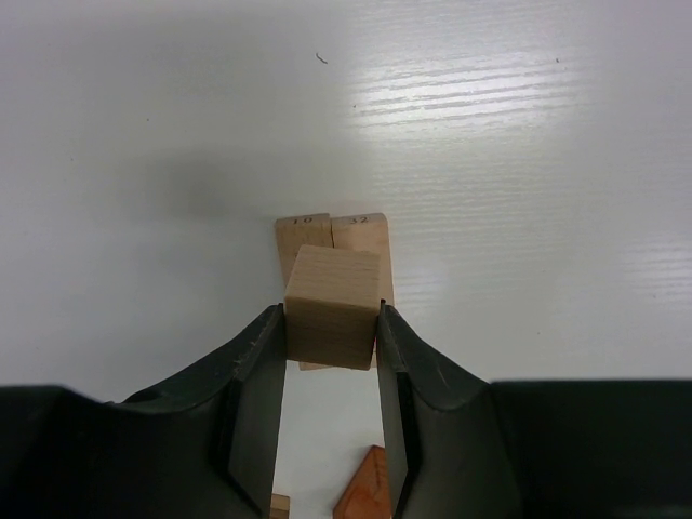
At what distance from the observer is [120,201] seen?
18.8cm

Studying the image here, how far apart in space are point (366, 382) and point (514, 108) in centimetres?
15.4

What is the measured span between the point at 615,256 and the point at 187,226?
0.688 feet

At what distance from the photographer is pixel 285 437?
0.791ft

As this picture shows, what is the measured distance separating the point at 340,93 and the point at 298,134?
0.024 meters

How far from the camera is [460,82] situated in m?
0.178

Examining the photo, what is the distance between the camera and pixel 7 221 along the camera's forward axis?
18.8 centimetres

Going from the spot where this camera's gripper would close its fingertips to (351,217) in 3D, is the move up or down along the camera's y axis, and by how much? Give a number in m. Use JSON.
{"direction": "up", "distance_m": 0.038}

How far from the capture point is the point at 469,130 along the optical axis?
186mm

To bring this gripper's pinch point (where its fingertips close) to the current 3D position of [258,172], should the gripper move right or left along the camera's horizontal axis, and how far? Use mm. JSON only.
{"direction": "left", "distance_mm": 34}

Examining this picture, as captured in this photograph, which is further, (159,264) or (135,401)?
(159,264)

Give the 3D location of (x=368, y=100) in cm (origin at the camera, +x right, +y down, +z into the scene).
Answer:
(0.8, -6.8, 17.9)

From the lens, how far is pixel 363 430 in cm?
24.2

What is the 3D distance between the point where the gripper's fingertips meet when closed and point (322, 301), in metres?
0.018

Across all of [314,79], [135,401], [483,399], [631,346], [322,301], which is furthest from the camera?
[631,346]

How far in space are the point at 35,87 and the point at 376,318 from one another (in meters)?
0.166

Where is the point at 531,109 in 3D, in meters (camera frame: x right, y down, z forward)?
(0.079, -0.066, 0.184)

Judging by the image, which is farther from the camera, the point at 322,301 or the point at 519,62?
the point at 519,62

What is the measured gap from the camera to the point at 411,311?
216 millimetres

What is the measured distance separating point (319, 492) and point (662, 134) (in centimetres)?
26.5

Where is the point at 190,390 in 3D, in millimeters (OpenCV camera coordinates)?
(-28, 23, 74)

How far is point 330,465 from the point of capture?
251mm

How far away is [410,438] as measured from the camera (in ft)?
0.217

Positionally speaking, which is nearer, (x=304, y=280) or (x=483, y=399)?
(x=483, y=399)

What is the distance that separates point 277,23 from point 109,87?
73 millimetres

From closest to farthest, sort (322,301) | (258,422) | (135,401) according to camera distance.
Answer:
(135,401)
(258,422)
(322,301)

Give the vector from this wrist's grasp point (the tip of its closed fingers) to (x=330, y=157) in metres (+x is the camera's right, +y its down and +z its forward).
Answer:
(-0.002, -0.064, 0.037)
